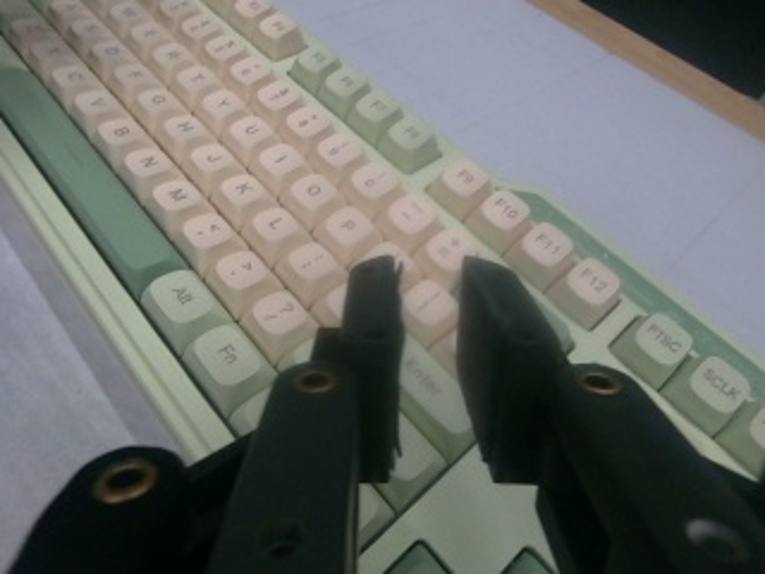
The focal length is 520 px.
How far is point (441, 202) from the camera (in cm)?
18.4
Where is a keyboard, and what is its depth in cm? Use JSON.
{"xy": [216, 166], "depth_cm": 17.6}
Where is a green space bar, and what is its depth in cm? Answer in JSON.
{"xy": [135, 247], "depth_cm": 15.4}
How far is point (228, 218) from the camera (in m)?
0.17
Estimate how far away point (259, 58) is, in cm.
21.0
